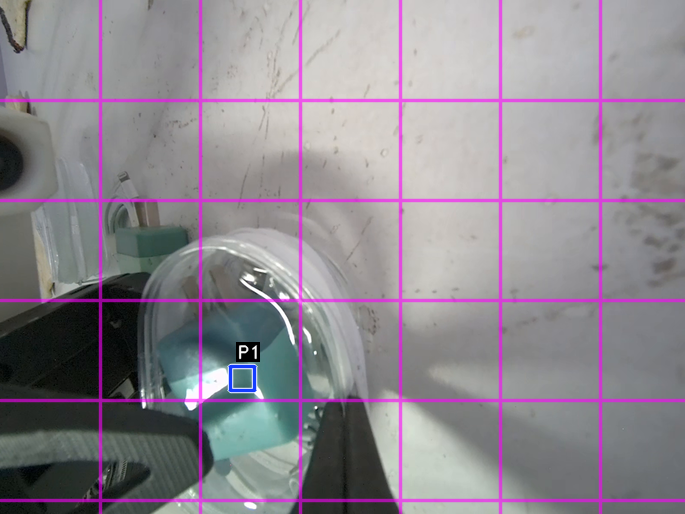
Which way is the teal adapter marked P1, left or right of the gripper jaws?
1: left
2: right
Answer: 1: left
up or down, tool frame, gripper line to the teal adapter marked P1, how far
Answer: 13mm up
